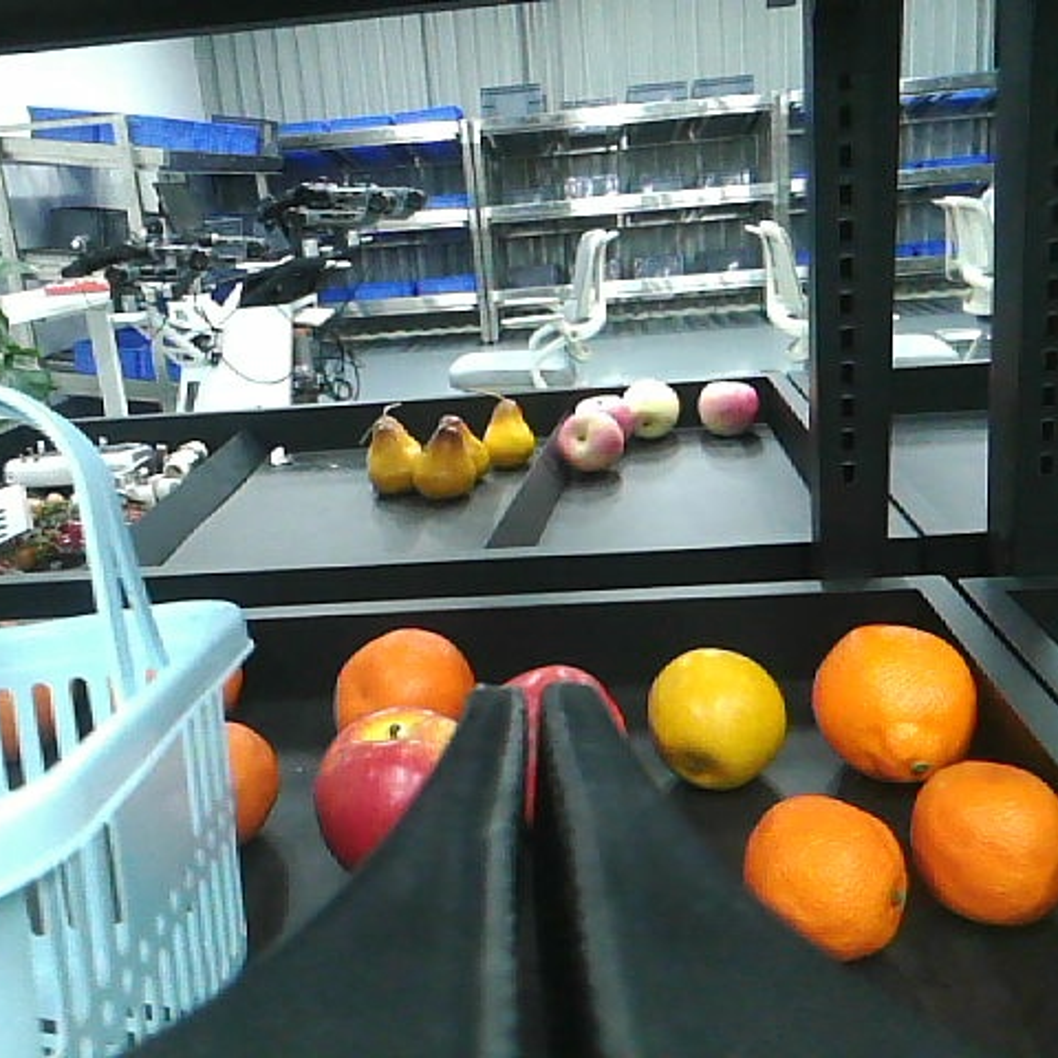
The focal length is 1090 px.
To centre the basket near column 31, row 882 in the photo, should the camera be panned left or right? left
Cropping away the half of the image with the basket near column 31, row 882, which half would be kept, left or right? right
